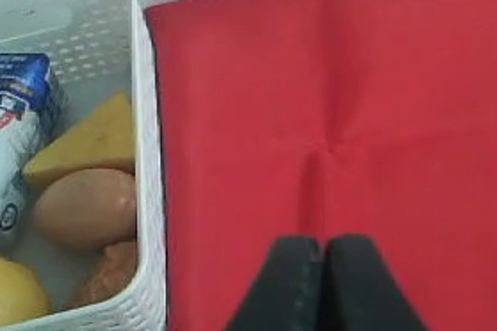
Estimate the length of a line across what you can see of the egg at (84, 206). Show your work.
Actual size ≈ 4.0 cm
Opposite edges: (84, 169), (84, 250)
Size in pixels = 250 − 169 = 81 px
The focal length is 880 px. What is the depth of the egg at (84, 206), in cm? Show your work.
Distance from the camera = focal length × actual size / size in pixels = 880 × 4.0 / 81 = 43.5 cm
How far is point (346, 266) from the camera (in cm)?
10.4
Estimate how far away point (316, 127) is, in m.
0.472
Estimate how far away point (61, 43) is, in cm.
51.1
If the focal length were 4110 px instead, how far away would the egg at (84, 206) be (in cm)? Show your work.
Distance from the camera = focal length × actual size / size in pixels = 4110 × 4.0 / 81 = 203.0 cm
